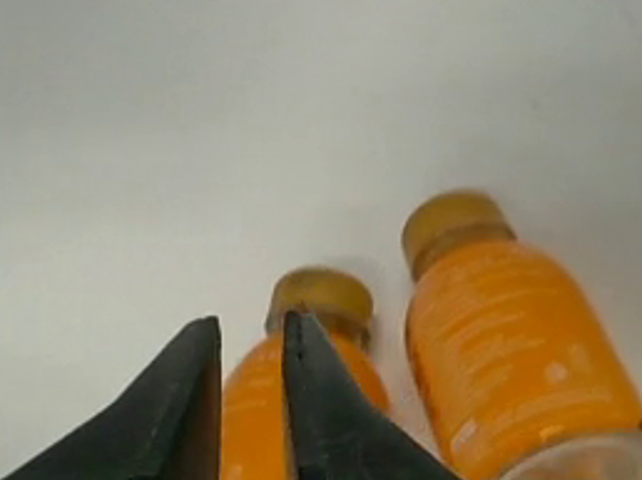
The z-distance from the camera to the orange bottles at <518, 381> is 28.3 centimeters.
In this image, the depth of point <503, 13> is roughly 41.2 centimeters.
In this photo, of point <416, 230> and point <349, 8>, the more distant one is point <349, 8>.
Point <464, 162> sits 39.4 centimeters from the camera.
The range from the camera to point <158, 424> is 10.1 centimeters.
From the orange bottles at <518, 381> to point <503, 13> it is 18.8 centimeters.
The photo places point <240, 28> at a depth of 48.0 centimeters.
